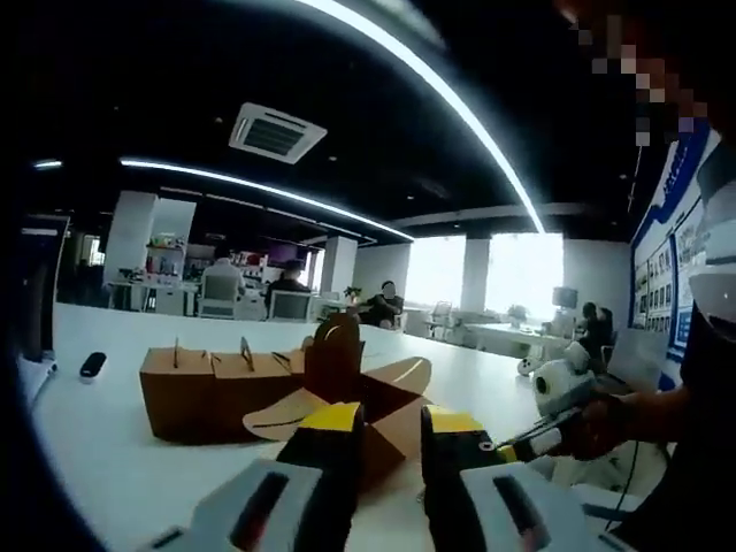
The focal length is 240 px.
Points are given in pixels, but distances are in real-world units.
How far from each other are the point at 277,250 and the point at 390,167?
1.878 meters

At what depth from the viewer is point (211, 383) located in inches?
7.84

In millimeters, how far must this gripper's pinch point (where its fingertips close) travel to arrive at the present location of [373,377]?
184

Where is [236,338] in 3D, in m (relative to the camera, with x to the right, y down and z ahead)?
(-0.473, 0.134, 0.649)

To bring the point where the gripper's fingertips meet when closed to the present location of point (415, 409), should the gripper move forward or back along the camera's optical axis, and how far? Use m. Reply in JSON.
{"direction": "forward", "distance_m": 0.101}

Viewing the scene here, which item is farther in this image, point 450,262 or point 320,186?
point 450,262

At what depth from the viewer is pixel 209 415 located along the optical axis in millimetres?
194

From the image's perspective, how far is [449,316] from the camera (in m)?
4.410

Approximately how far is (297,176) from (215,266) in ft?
5.992

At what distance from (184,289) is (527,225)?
17.646 ft

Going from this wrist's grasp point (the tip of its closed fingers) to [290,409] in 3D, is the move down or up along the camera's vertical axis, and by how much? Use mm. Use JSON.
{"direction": "down", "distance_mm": 50}

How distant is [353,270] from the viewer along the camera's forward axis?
584.6cm

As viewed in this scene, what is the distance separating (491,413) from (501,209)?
12.721 ft

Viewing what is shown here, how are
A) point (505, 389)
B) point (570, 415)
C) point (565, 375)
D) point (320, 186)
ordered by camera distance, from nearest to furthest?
point (570, 415)
point (565, 375)
point (505, 389)
point (320, 186)

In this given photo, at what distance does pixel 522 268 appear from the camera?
378.0 centimetres

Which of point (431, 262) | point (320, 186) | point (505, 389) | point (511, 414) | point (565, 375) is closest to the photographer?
point (565, 375)

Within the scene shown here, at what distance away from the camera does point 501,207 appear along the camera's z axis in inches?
136.54

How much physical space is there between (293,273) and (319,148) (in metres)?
1.536

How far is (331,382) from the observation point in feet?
0.851

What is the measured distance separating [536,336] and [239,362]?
2.440 m

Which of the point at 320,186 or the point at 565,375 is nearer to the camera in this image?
the point at 565,375

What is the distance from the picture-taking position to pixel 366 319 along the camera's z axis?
12.403 feet

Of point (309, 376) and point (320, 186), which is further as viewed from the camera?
point (320, 186)

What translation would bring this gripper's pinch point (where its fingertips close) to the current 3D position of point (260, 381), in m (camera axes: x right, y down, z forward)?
(-0.140, 0.046, 0.112)

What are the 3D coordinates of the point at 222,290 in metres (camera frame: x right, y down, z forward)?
(-1.814, -0.062, 2.238)

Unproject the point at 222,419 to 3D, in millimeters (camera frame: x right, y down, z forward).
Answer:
(-187, 141, 203)

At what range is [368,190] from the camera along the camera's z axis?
3.609 metres
